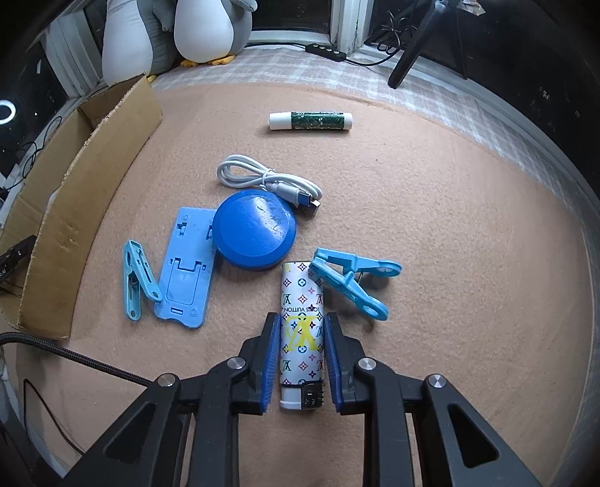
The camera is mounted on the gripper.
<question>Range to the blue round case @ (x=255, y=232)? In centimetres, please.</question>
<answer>The blue round case @ (x=255, y=232) sits about 12.8 centimetres away.</answer>
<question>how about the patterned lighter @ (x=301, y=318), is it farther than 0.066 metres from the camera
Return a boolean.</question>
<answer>True</answer>
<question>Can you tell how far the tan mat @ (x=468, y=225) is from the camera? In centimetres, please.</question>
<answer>Approximately 15.0 centimetres.</answer>
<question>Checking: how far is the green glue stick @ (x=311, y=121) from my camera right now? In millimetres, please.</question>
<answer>Roughly 168 millimetres from the viewpoint.</answer>
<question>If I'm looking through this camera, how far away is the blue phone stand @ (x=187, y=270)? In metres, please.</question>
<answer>It's about 0.132 metres away.</answer>
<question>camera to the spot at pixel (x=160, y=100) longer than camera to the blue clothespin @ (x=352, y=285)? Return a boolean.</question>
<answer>True</answer>
